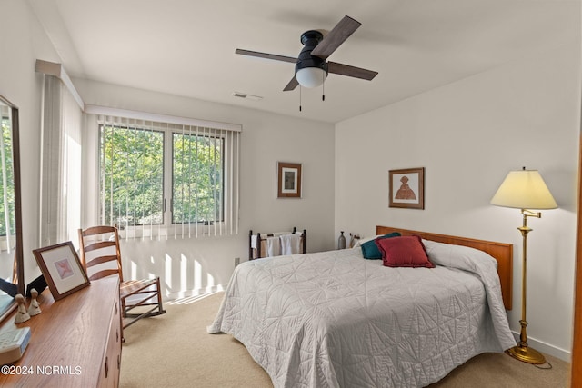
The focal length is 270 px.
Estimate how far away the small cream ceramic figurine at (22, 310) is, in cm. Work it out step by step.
Opposite edges: (20, 294), (19, 324)
Real size ≈ 12.9 cm
Size in the image = sqrt((20 - 19)^2 + (324 - 294)^2) = 30 px
Depth = focal length * real size / size in the image = 270 * 12.9 / 30 = 116.1 cm
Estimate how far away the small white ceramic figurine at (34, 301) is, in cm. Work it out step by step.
Opposite edges: (31, 289), (36, 315)
Real size ≈ 12.3 cm
Size in the image = sqrt((36 - 31)^2 + (315 - 289)^2) = 26 px
Depth = focal length * real size / size in the image = 270 * 12.3 / 26 = 127.7 cm
